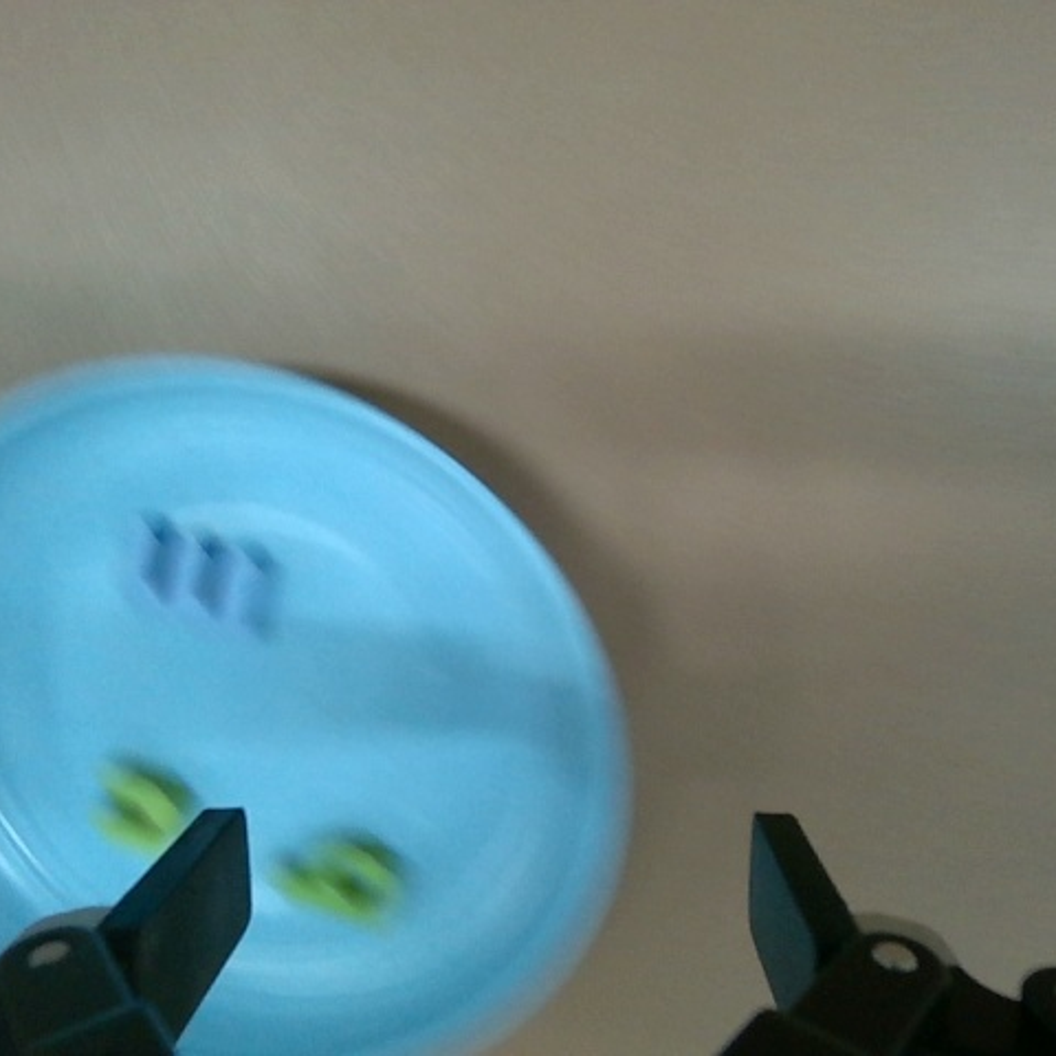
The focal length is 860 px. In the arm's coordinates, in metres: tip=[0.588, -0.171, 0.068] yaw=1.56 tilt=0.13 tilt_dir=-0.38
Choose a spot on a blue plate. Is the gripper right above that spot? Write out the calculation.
Blue plate: pixel (166, 588)
Where the gripper would land: (525, 722)
Gap right in the image ≈ -0.095 m
Gap up in the image ≈ 0.036 m
Image right, in the arm's axes = (cos(yaw), sin(yaw)) = (cos(1.56), sin(1.56)) = (0.011, 1.000)
Image up, in the arm's axes = (-sin(yaw), cos(yaw)) = (-1.000, 0.011)
Move = gap right * image right + gap up * image up = -0.095 * (0.011, 1.000) + 0.036 * (-1.000, 0.011) = (-0.037, -0.095) m
Target = tip + move = (0.588, -0.171) + (-0.037, -0.095) = (0.551, -0.266) m
Distance to move = sqrt((-0.037)^2 + (-0.095)^2) = 0.102 m
Lined up (within 0.02 m)? 0.102 >= 0.02, so no
